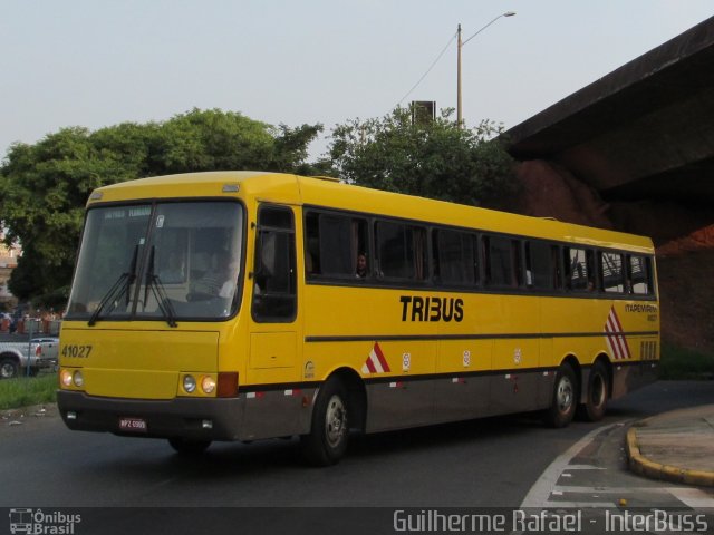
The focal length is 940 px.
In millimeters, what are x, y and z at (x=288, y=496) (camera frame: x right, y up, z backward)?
(-632, -2111, -8641)

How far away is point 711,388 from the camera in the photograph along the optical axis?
2414 centimetres

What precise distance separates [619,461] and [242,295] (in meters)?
5.41

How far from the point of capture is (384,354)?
11305mm

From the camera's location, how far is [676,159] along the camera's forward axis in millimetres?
23547

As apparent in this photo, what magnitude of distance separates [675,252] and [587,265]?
50.1 feet

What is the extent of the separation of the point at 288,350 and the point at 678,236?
23648 millimetres

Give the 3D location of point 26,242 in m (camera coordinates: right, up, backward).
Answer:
(-15.02, 1.14, -42.59)

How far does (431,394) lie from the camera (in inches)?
476

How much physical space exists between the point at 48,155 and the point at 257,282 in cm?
3798

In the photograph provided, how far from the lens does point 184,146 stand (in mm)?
41500

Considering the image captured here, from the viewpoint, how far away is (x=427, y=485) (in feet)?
31.1

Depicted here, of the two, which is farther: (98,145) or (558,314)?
(98,145)

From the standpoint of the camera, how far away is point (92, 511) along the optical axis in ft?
25.7

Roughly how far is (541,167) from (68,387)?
22176 mm

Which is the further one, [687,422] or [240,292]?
[687,422]

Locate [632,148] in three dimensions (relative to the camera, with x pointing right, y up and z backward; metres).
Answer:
(7.35, 3.18, -25.09)

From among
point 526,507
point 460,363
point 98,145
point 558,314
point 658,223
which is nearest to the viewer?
point 526,507

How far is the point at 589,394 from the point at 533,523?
903 centimetres

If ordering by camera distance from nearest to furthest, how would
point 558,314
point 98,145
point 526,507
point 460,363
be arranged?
1. point 526,507
2. point 460,363
3. point 558,314
4. point 98,145

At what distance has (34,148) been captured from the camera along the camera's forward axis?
146 ft

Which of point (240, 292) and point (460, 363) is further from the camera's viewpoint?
point (460, 363)

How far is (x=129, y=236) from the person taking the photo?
9789 millimetres
